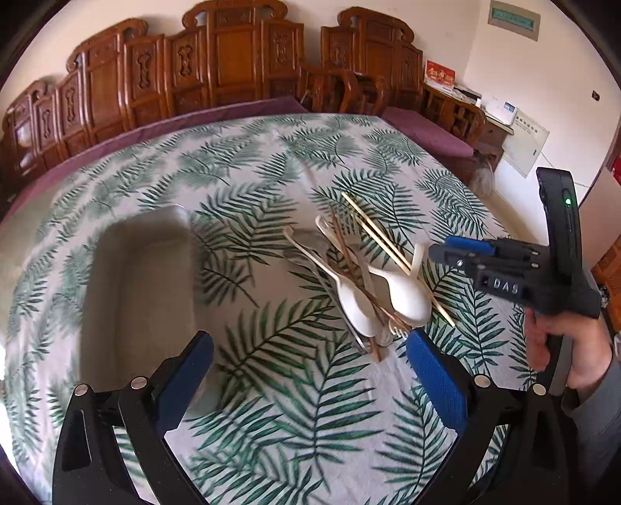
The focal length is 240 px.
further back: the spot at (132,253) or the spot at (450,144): the spot at (450,144)
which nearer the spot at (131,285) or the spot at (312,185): the spot at (131,285)
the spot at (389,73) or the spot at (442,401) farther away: the spot at (389,73)
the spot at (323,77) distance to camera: 73.6 cm
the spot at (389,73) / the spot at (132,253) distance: 154.9 cm
